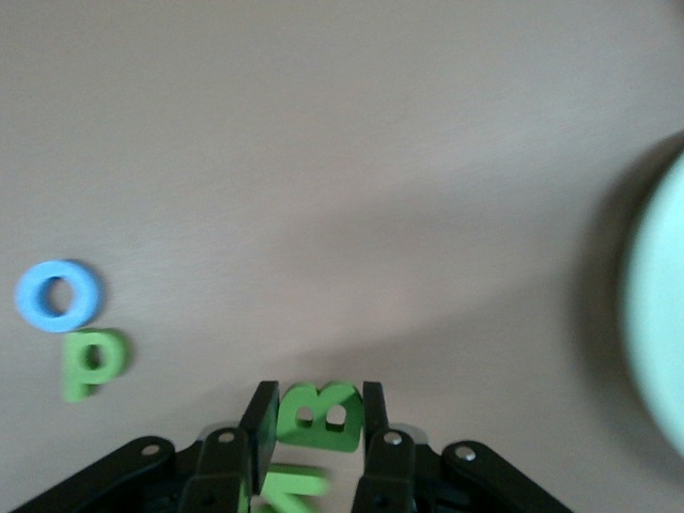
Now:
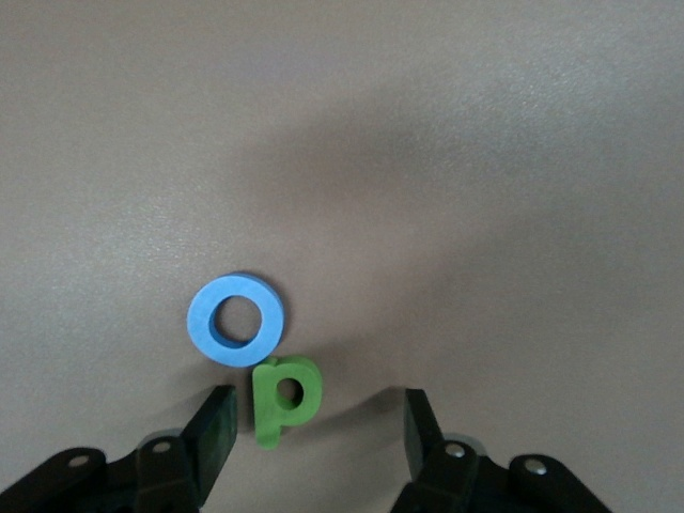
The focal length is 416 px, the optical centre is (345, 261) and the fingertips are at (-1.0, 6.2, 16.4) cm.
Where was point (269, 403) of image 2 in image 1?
[73, 364]
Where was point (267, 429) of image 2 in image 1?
[71, 385]
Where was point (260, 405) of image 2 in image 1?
[66, 365]
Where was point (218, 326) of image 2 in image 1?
[44, 301]
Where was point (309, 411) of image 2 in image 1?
[107, 373]
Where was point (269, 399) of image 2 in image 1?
[73, 360]
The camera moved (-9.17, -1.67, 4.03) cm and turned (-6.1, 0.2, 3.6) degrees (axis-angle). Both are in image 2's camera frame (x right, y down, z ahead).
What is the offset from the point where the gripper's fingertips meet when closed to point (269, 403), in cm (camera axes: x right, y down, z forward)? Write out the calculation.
Match in image 1: (73, 364)
Lens distortion: small
With the camera's turn undone = (73, 364) rotated by (6.1, -0.2, -3.6) degrees = (83, 335)
Disparity in x = 83 − 269 = -186 px
Pixels from centre = 83 − 345 = -262 px
Depth = (focal length × move right − pixels from centre × move ahead) / disparity = (416 × (-9.17) − (-262) × 4.03) / (-186) = (-3814.72 − (-1055.86)) / (-186) = -2758.86 / (-186) = 14.8 cm
Right of the camera = (x − centre x) × depth / focal length = (269 − 345) × 14.8 / 416 = -2.7 cm
Down from the camera = (y − centre y) × depth / focal length = (403 − 261) × 14.8 / 416 = 5.1 cm
Offset = (right, down, depth) − fingertips = (-2.7, 5.1, 14.8) − (-1.0, 6.2, 16.4) = (-1.7, -1.1, -1.6) cm
Between the fingers? maybe
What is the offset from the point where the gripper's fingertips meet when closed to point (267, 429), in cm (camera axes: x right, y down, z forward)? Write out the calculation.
Match in image 1: (71, 385)
Lens distortion: small
With the camera's turn undone = (71, 385) rotated by (6.1, -0.2, -3.6) degrees = (83, 355)
Disparity in x = 83 − 267 = -184 px
Pixels from centre = 83 − 345 = -262 px
Depth = (focal length × move right − pixels from centre × move ahead) / disparity = (416 × (-9.17) − (-262) × 4.03) / (-184) = (-3814.72 − (-1055.86)) / (-184) = -2758.86 / (-184) = 15.0 cm
Right of the camera = (x − centre x) × depth / focal length = (267 − 345) × 15.0 / 416 = -2.8 cm
Down from the camera = (y − centre y) × depth / focal length = (429 − 261) × 15.0 / 416 = 6.1 cm
Offset = (right, down, depth) − fingertips = (-2.8, 6.1, 15.0) − (-1.0, 6.2, 16.4) = (-1.8, -0.1, -1.4) cm
Between the fingers? yes
